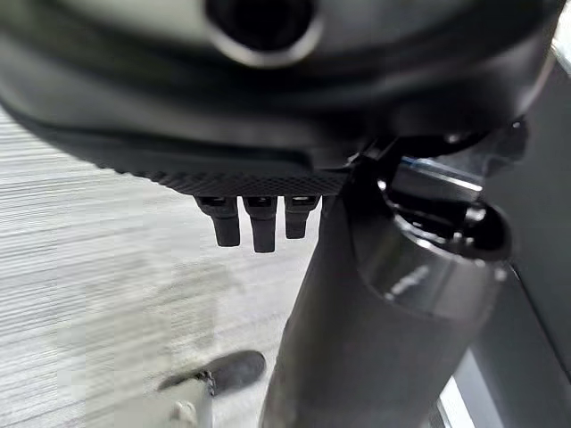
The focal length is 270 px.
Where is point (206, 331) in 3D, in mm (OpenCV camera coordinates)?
(-196, 228, 578)

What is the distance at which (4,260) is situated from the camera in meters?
0.511

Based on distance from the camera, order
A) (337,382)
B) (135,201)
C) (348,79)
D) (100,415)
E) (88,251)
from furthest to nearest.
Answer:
1. (135,201)
2. (88,251)
3. (100,415)
4. (337,382)
5. (348,79)

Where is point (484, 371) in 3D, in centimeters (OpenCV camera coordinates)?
(38.9, 30.7, 56.3)

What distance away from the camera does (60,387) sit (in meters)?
0.481

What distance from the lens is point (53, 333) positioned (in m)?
0.501

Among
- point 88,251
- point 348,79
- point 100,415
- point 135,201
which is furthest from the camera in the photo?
point 135,201

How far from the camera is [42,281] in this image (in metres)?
0.520

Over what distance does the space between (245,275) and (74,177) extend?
17.02 inches

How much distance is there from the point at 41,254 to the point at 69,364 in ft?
0.720

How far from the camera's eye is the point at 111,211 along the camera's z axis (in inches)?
23.38

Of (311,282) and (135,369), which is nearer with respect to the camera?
(311,282)

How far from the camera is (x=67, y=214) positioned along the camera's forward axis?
569 millimetres

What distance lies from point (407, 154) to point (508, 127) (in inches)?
0.75

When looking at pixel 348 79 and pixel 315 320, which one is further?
pixel 315 320

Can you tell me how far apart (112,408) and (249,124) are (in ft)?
2.165

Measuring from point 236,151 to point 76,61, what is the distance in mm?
29

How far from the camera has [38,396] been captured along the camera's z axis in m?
0.468

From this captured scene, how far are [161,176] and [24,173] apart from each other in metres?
0.741

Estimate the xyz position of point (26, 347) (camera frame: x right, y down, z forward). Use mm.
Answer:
(-494, 224, 483)

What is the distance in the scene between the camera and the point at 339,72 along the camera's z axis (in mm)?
45

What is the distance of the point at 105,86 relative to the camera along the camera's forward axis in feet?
0.148

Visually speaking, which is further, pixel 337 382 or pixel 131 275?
pixel 131 275
